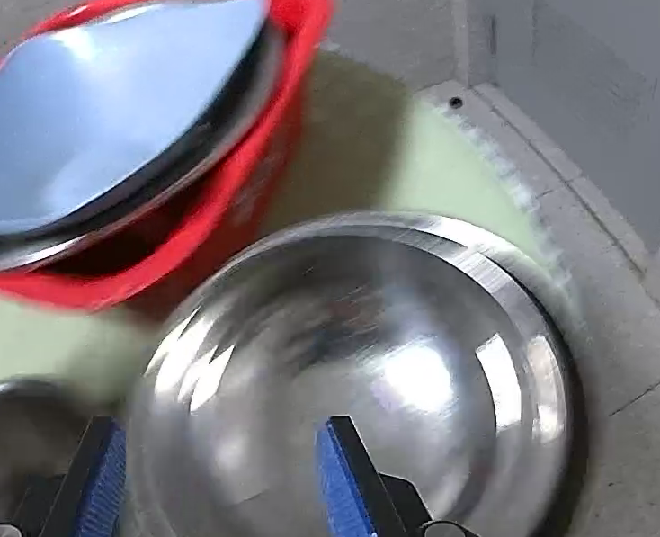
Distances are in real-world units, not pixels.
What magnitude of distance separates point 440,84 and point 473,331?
1.744 m

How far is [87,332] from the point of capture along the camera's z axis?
267 mm

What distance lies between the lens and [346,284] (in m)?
0.175

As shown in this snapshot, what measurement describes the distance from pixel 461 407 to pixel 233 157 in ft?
0.388

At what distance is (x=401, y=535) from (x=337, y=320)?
100mm

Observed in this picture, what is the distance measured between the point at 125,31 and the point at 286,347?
21.7 cm

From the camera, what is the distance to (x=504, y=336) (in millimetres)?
156

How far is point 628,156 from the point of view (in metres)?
1.213

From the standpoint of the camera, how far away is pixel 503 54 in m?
1.555

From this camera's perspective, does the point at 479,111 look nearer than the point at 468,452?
No

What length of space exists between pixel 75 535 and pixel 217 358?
101mm

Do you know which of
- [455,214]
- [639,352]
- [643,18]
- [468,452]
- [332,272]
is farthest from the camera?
[639,352]

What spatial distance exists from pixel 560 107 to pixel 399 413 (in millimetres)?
1474

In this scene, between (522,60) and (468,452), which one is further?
(522,60)

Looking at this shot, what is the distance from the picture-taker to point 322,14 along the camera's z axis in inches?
9.74

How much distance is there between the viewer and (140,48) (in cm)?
27.6

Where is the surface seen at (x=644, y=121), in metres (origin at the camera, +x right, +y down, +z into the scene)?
(0.738, -0.331, 1.104)

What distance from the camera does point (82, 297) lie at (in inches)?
6.81

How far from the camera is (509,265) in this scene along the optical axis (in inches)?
6.47

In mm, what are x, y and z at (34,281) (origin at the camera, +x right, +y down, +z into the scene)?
(-105, 4, 180)

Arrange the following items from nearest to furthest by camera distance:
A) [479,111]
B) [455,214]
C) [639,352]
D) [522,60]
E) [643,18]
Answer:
[455,214], [643,18], [639,352], [522,60], [479,111]

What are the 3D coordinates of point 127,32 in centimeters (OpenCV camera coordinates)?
(-10.9, -13.5, 28.0)

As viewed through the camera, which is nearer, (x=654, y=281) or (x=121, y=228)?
(x=121, y=228)
